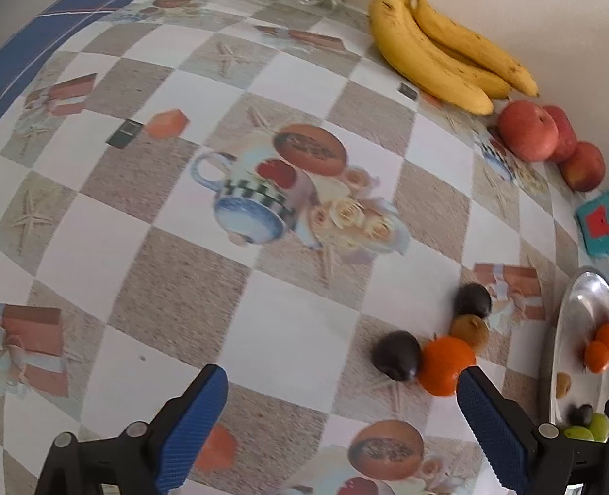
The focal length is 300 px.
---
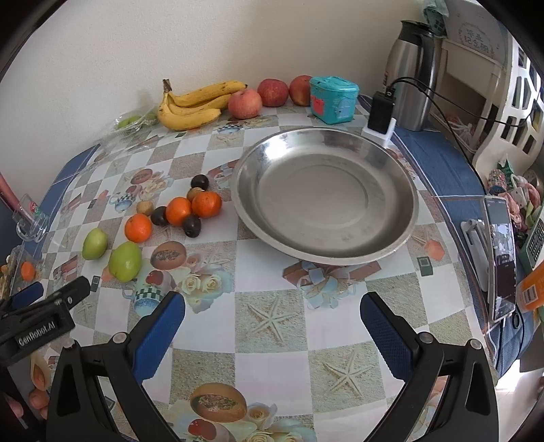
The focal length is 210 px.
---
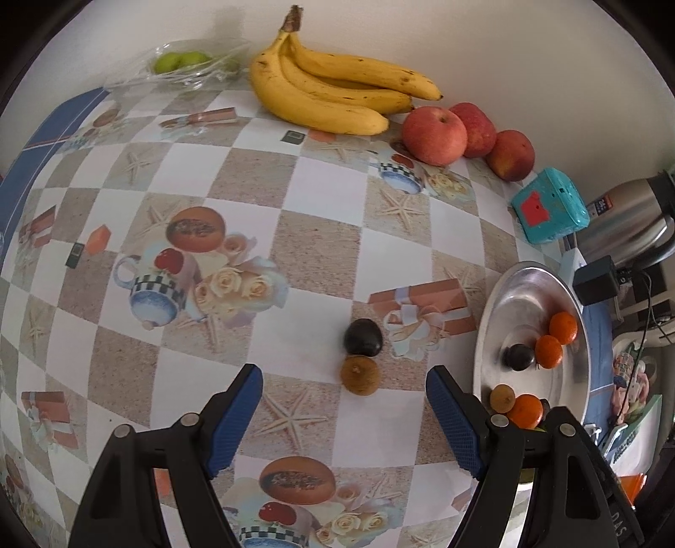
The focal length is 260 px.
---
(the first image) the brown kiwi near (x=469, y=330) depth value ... 15.9 centimeters
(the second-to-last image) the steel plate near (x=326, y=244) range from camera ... 22.2 centimeters
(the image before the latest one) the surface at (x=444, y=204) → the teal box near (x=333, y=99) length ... 26.4 centimeters
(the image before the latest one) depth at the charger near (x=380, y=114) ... 26.5 centimeters
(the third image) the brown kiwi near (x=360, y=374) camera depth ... 15.6 centimeters
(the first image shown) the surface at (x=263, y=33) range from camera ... 23.7 centimeters
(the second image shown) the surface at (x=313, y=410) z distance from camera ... 13.0 centimeters
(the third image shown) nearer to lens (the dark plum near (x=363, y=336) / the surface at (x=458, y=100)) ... the dark plum near (x=363, y=336)
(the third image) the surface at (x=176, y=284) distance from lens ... 16.1 centimeters
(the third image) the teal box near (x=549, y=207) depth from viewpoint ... 22.3 centimeters
